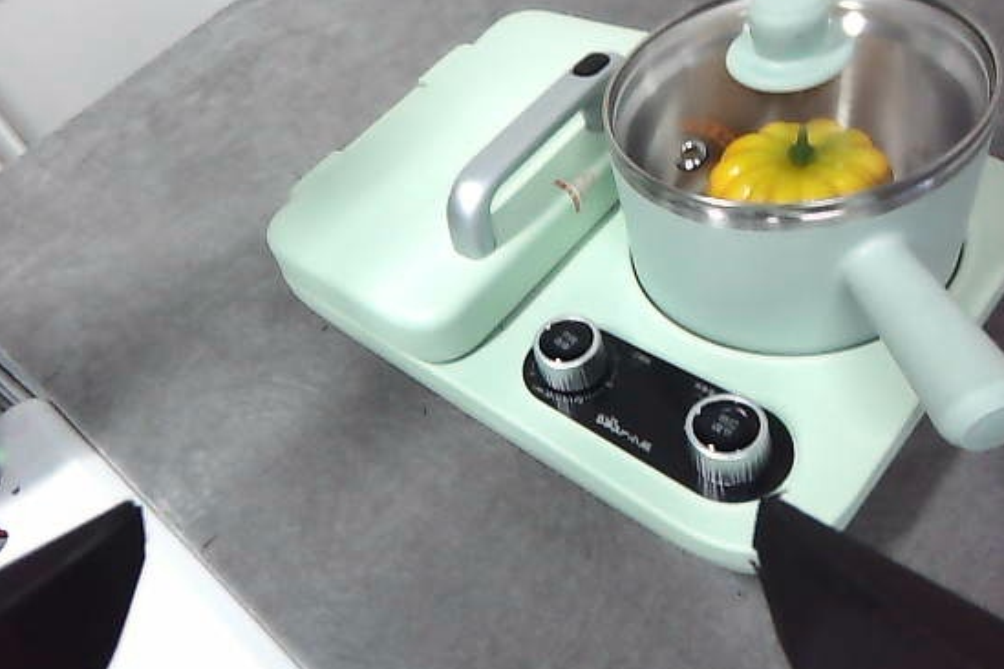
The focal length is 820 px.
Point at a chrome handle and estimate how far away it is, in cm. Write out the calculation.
Location: (576, 92)
Endpoints: (452, 239), (610, 55)
Apparent size = √((610 − 452)² + (239 − 55)²) = 243 px
Actual size ≈ 13.1 cm
Distance from the camera = focal length × actual size / apparent size = 820 × 13.1 / 243 = 44.2 cm
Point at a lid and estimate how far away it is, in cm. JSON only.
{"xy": [862, 134], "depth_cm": 37.8}
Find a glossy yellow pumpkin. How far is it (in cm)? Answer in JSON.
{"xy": [818, 158], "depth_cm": 37.3}
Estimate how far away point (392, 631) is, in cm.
40.6
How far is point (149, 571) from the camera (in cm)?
47.2
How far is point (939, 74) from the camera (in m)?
0.349
